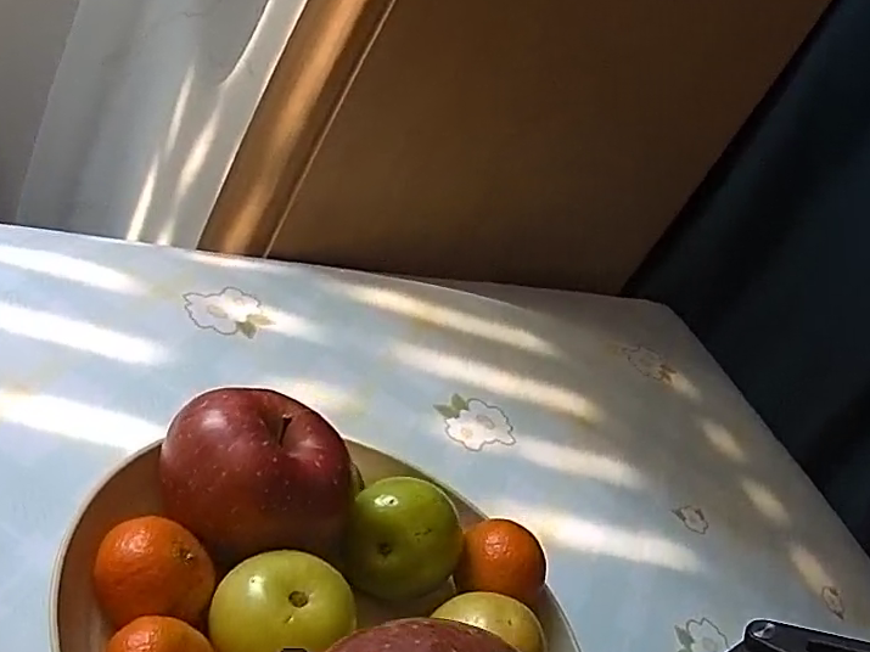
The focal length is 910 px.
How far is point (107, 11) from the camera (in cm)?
81.4
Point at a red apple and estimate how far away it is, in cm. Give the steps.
Position in the image: (258, 471)
Edge pixels: (161, 480), (353, 469)
Apparent size = sqrt((353 - 161)**2 + (480 - 469)**2) = 192 px
Real size ~ 6.4 cm
Depth = focal length * real size / apparent size = 910 * 6.4 / 192 = 30.3 cm
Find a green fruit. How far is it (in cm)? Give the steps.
Position in the image: (278, 602)
Edge pixels: (215, 644), (339, 573)
Apparent size = sqrt((339 - 215)**2 + (644 - 573)**2) = 143 px
Real size ~ 4.5 cm
Depth = focal length * real size / apparent size = 910 * 4.5 / 143 = 28.6 cm
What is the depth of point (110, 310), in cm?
39.9
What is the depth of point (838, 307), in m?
0.630
